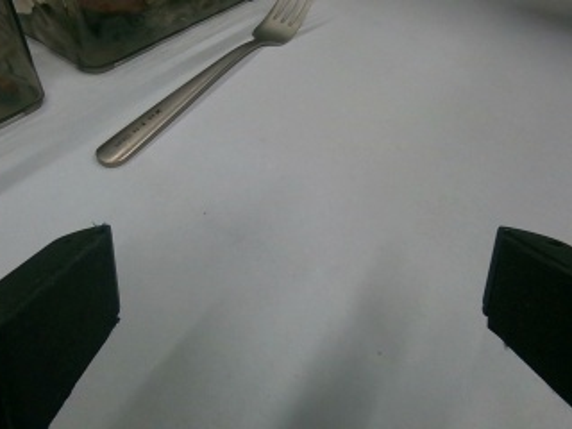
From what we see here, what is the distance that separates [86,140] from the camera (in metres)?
0.165

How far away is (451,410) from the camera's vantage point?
123mm

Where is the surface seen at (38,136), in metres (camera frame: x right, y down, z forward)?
(-0.107, -0.034, 0.162)

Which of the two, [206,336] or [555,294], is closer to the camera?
[555,294]

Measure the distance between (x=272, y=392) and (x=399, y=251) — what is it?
0.249 feet

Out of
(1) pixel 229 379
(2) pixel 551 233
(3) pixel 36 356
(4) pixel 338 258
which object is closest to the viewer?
(3) pixel 36 356

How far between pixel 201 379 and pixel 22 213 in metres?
0.090

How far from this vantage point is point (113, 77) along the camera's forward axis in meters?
0.194

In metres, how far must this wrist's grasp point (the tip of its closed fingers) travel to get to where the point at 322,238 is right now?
0.043

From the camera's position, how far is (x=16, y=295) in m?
0.060

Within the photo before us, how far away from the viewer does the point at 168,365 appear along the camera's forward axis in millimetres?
116

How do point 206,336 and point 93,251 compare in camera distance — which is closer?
point 93,251

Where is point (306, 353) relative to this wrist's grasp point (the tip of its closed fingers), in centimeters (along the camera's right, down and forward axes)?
(0.3, 3.7, 1.2)

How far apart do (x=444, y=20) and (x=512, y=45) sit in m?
0.054

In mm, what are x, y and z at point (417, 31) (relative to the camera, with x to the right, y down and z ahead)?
(96, -135, 289)

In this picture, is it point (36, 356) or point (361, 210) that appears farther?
point (361, 210)

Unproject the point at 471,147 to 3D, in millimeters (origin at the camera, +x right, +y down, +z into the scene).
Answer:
(98, -36, 211)

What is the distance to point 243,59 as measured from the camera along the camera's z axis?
225 mm

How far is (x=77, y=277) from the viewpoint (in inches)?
2.84

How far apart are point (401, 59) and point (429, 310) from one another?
0.179m

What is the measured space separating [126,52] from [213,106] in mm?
58

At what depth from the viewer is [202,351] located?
120 mm

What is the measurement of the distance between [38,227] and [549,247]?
0.153 m

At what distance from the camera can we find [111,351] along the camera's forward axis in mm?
115

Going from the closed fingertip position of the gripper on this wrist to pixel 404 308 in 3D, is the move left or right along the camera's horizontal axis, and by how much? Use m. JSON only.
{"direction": "right", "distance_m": 0.039}

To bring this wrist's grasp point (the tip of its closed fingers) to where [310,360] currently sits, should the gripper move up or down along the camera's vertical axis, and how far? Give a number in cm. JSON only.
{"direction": "down", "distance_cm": 3.9}

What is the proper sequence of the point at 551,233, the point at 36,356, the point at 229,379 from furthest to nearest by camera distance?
the point at 551,233 > the point at 229,379 > the point at 36,356
